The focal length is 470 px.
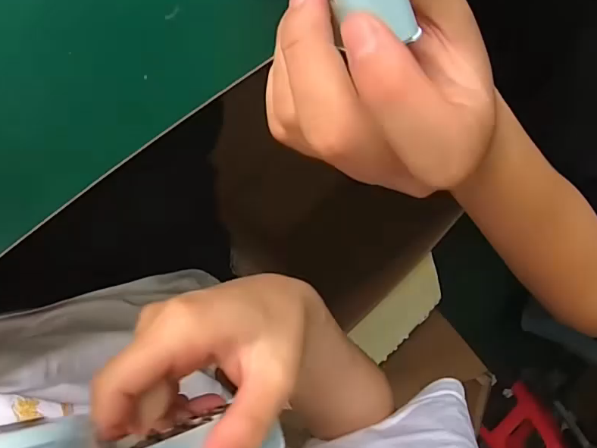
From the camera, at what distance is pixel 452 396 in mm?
322

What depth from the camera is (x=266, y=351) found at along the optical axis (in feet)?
0.613

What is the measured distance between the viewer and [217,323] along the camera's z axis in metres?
0.178

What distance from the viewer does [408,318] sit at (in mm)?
1073

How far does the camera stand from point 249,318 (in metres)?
0.190

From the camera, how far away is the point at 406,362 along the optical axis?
112.1 cm

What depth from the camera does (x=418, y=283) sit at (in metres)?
1.043

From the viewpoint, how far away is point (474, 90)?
157 millimetres
